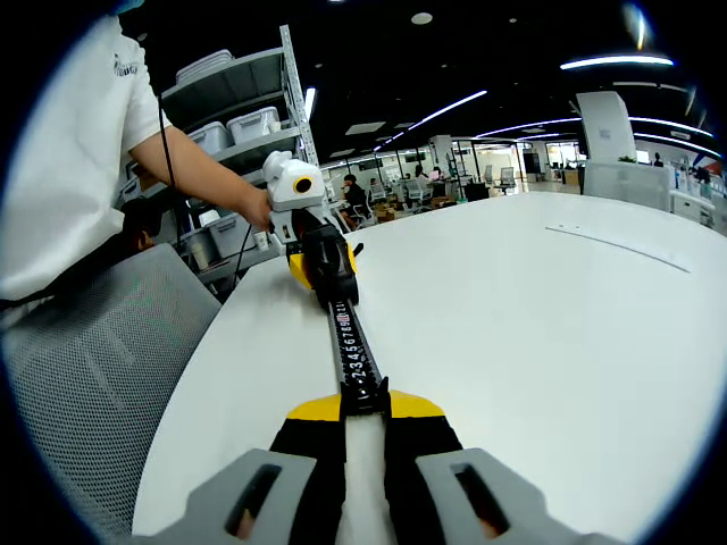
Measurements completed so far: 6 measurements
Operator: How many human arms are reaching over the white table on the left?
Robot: One arm
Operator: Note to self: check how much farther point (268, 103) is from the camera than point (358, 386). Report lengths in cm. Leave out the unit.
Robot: 119.9
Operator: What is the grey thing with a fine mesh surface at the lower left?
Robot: A chair back
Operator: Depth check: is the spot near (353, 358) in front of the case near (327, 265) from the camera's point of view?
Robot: yes
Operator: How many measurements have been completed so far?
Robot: So far, 6 measurements have been completed.
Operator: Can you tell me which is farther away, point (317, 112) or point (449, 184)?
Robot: point (449, 184)
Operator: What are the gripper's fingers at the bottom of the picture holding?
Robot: The end of a measuring tape
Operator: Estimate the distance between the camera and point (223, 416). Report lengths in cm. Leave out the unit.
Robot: 13.1
